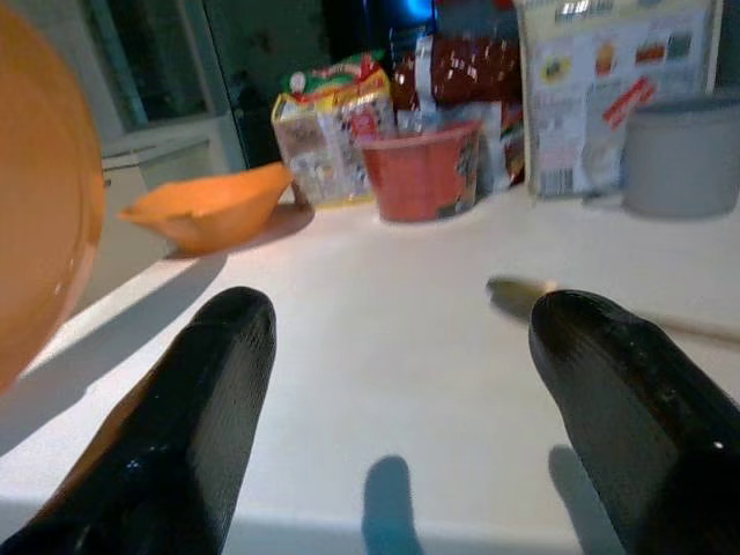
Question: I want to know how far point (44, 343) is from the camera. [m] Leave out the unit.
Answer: 0.245

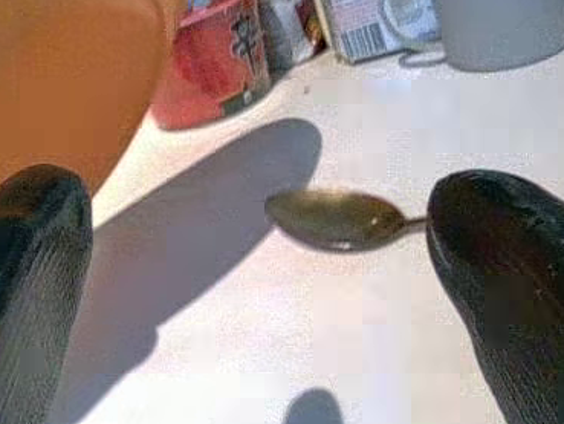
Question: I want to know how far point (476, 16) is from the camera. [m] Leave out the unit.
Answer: 0.373

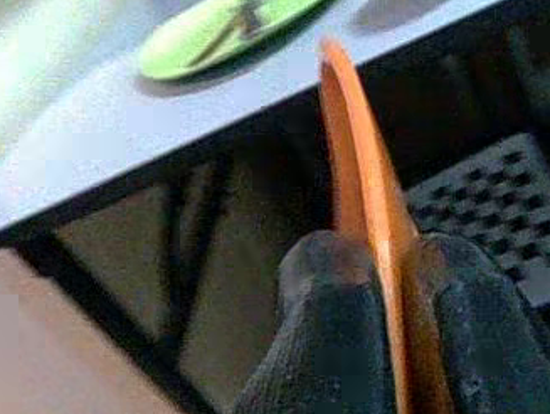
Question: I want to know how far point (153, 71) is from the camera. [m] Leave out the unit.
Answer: 0.605

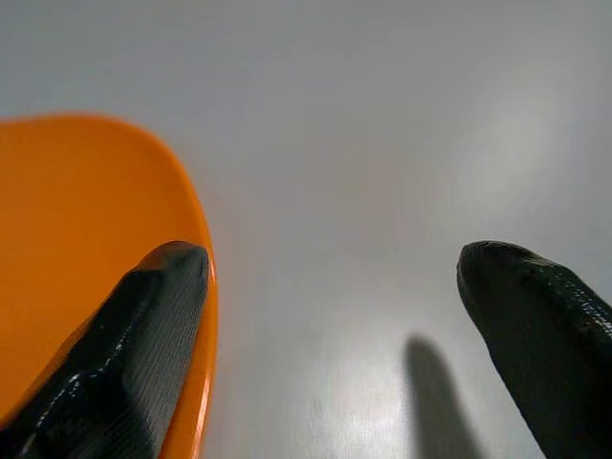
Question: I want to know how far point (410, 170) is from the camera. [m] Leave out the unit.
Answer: 0.158

